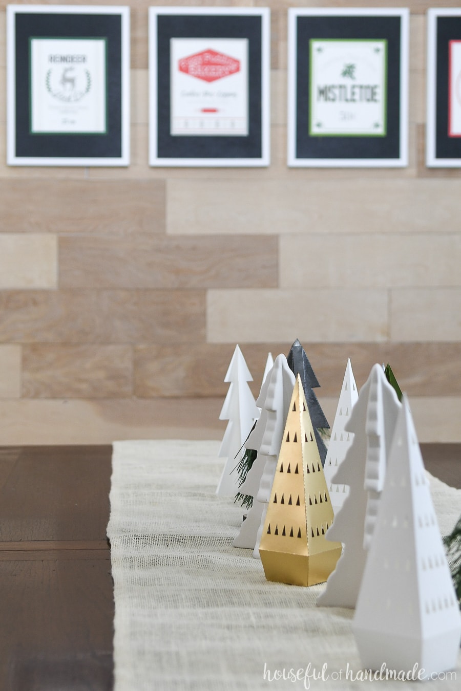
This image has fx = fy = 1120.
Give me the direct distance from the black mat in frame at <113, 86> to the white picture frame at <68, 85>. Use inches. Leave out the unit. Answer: 4.3
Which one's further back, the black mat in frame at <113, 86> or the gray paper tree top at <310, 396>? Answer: black mat in frame
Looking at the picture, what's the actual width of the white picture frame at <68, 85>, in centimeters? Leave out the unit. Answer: 28.9
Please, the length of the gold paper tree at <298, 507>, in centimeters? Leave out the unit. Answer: 24.1
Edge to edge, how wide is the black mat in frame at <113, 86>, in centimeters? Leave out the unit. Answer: 24.9
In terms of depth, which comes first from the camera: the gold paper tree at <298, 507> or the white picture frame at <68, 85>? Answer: gold paper tree
